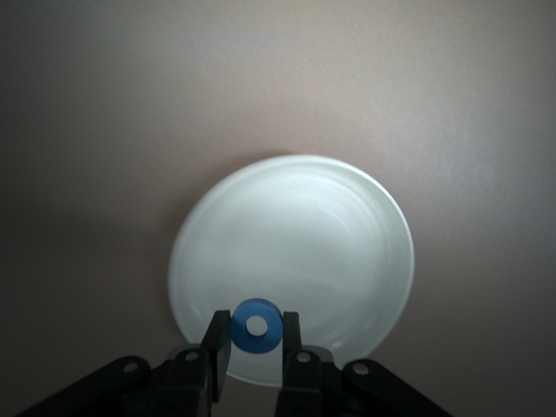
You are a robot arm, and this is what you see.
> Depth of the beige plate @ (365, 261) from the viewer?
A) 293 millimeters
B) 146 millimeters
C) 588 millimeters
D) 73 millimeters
A
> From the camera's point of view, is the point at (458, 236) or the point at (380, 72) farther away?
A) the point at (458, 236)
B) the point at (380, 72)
A
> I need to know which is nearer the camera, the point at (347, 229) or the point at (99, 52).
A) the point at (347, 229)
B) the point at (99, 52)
B
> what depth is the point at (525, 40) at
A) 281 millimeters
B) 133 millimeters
A
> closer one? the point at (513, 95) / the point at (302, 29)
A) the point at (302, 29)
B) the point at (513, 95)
A
